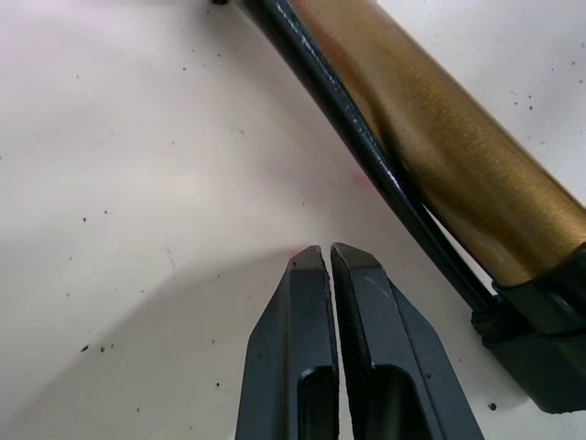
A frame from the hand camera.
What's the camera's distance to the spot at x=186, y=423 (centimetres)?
9 centimetres from the camera.
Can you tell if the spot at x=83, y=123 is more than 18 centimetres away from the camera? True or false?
false
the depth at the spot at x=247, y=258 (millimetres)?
That's 104 millimetres.
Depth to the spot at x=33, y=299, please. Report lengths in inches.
I'd estimate 4 inches.
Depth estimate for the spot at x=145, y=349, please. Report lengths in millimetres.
Depth: 92 millimetres.
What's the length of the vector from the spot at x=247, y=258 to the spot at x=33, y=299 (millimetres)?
Somewhere around 55 millimetres.
